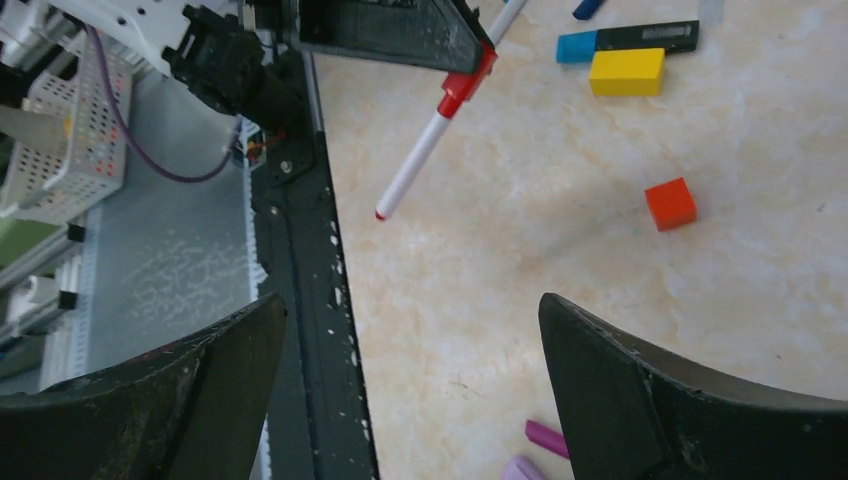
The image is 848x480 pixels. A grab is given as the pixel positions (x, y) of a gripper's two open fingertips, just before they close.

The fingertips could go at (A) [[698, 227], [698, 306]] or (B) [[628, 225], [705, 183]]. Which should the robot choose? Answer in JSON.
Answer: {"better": "B", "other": "finger_hits_object"}

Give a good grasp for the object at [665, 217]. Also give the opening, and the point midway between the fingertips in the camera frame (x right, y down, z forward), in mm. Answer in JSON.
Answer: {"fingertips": [[635, 220], [706, 198]], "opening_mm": 47, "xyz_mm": [173, -23, 303]}

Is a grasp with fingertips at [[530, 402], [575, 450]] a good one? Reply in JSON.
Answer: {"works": false, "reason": "slips"}

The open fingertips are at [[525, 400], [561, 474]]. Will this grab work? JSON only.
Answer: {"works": true}

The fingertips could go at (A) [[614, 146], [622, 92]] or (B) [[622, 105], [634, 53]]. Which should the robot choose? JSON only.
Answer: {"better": "B", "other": "finger_hits_object"}

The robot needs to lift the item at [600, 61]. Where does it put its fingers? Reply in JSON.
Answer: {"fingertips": [[579, 88], [678, 73]]}

